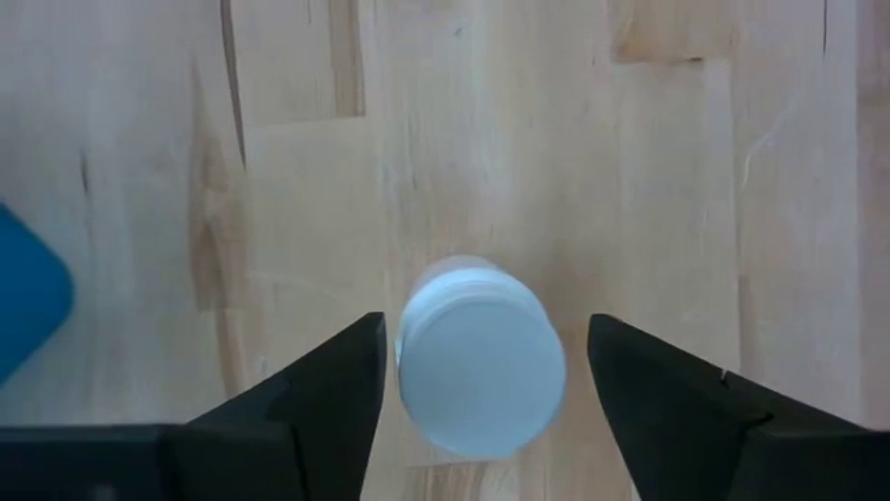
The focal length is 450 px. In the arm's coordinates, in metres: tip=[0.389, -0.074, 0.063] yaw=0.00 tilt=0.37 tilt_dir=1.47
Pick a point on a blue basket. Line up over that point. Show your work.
Blue basket: at (35, 279)
Going straight down, the gripper lands at: (490, 333)
Error right in the image ≈ -0.143 m
Error up in the image ≈ 0.012 m
Image right, in the arm's axes = (cos(yaw), sin(yaw)) = (cos(0.00), sin(0.00)) = (1.000, 0.000)
Image up, in the arm's axes = (-sin(yaw), cos(yaw)) = (0.000, 1.000)
Move = error right × image right + error up × image up = -0.143 × (1.000, 0.000) + 0.012 × (0.000, 1.000) = (-0.143, 0.012) m
New position = tip + move = (0.389, -0.074) + (-0.143, 0.012) = (0.246, -0.062) m
Distance to move = √((-0.143)² + 0.012²) = 0.144 m
Lined up already (within 0.02 m)? 0.144 ≥ 0.02, so no
